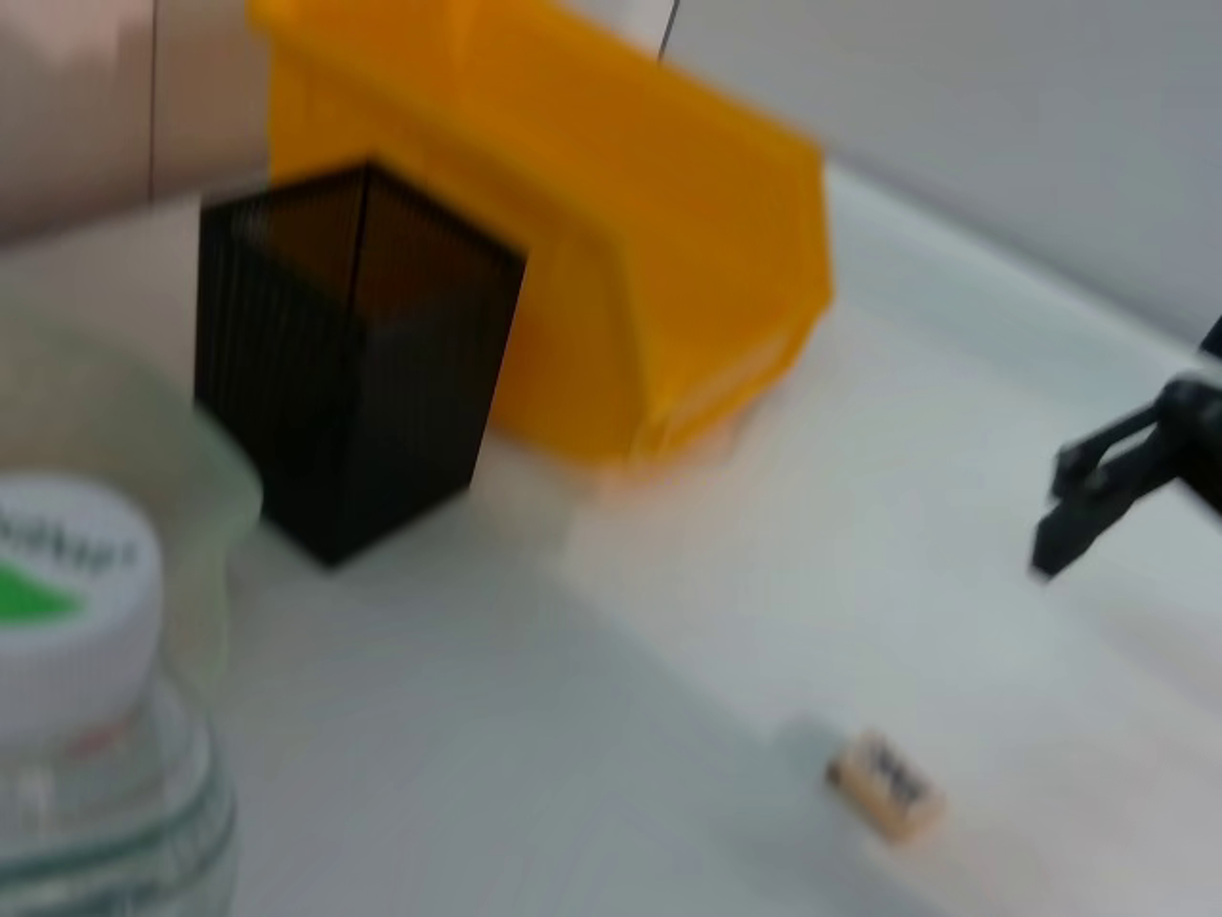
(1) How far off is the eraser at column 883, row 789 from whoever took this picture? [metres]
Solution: 0.354 metres
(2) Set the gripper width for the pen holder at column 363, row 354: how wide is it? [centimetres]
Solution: 9.5 centimetres
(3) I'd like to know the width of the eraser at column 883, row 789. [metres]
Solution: 0.022 metres
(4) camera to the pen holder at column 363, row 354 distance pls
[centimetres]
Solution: 33.2 centimetres
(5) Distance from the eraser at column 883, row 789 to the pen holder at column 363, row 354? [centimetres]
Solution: 20.2 centimetres
